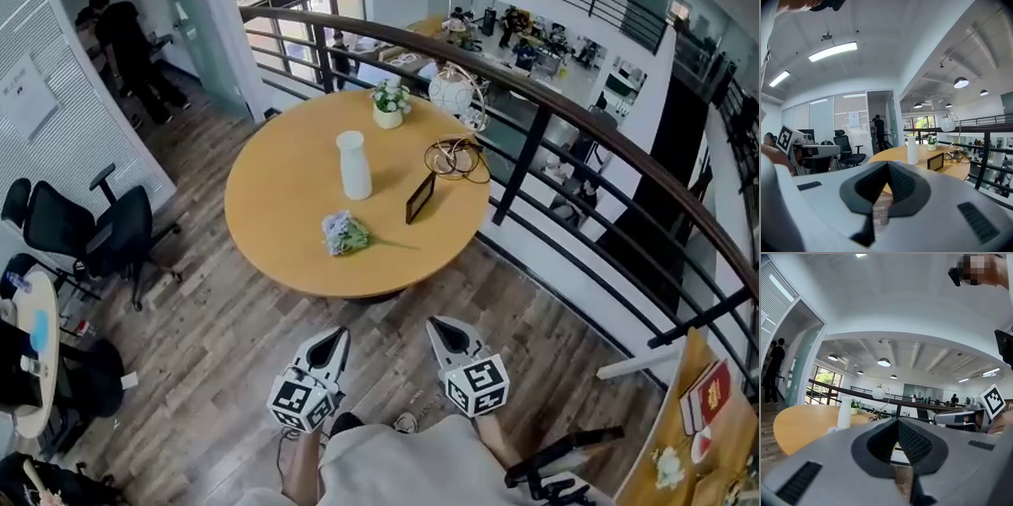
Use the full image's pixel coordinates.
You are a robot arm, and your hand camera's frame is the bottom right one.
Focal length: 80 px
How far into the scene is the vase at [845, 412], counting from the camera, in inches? 18.7 in
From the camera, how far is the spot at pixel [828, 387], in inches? 52.8 in
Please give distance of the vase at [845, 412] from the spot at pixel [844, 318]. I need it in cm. 222.9 cm
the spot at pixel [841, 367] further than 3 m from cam yes
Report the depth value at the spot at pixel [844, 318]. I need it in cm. 161.3 cm
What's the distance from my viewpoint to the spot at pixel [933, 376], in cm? 578.1 cm
